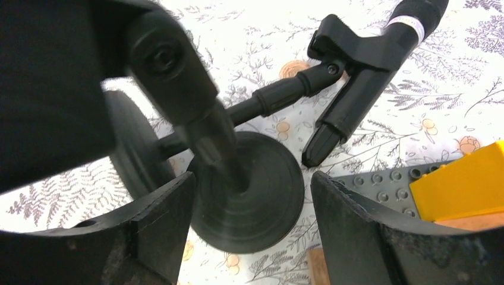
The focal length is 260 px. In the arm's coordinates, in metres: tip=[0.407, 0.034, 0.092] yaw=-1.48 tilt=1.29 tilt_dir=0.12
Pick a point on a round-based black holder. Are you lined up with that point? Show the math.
Round-based black holder: at (243, 221)
Spot straight below the gripper: (262, 201)
Error right in the picture ≈ -0.015 m
Error up in the picture ≈ -0.016 m
Picture right, in the arm's axes = (cos(yaw), sin(yaw)) = (cos(-1.48), sin(-1.48)) = (0.091, -0.996)
Picture up, in the arm's axes = (-sin(yaw), cos(yaw)) = (0.996, 0.091)
Move = error right * picture right + error up * picture up = -0.015 * (0.091, -0.996) + (-0.016) * (0.996, 0.091) = (-0.017, 0.013) m
New position = tip + move = (0.407, 0.034) + (-0.017, 0.013) = (0.390, 0.047) m
Distance to move = sqrt((-0.017)^2 + 0.013^2) = 0.021 m
Lined up (within 0.02 m)? 0.021 >= 0.02, so no
